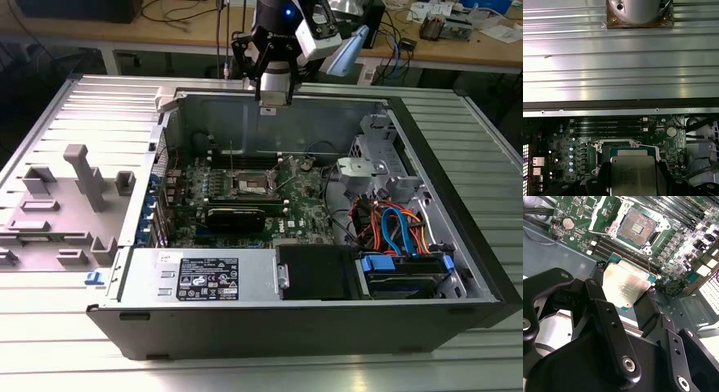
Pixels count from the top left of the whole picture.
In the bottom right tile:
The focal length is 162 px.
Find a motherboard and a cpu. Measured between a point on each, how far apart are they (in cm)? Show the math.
Motherboard: at (676, 241), depth ≈ 30.4 cm
Cpu: at (625, 286), depth ≈ 15.3 cm
Gap across the image ≈ 14.4 cm
Depth gap = 30.4 − 15.3 = 15.1 cm
Straight-line distance = √(gap across the image² + depth gap²) = √(14.4² + 15.1²) = 20.9 cm
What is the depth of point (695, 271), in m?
0.311
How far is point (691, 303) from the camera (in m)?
0.302
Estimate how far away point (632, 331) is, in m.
0.231
